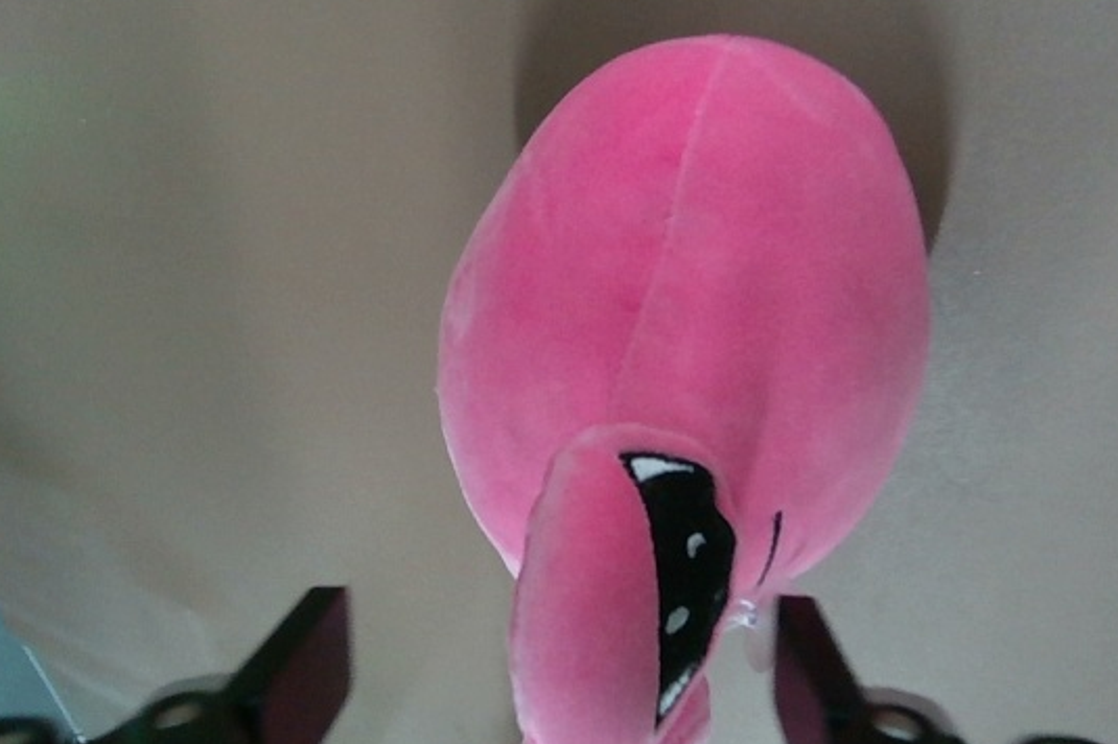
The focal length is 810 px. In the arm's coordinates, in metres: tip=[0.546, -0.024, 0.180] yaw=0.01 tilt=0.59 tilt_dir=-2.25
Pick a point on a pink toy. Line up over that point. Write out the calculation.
Pink toy: at (682, 345)
Where the gripper would land: (561, 651)
Gap right in the picture ≈ 0.009 m
Gap up in the picture ≈ 0.049 m
Picture right, in the arm's axes = (cos(yaw), sin(yaw)) = (cos(0.01), sin(0.01)) = (1.000, 0.010)
Picture up, in the arm's axes = (-sin(yaw), cos(yaw)) = (-0.010, 1.000)
Move = gap right · picture right + gap up · picture up = 0.009 · (1.000, 0.010) + 0.049 · (-0.010, 1.000) = (0.009, 0.049) m
Goal = tip + move = (0.546, -0.024) + (0.009, 0.049) = (0.555, 0.025) m
Distance to move = √(0.009² + 0.049²) = 0.050 m
Lined up before the move (within 0.02 m)? 0.050 ≥ 0.02, so no
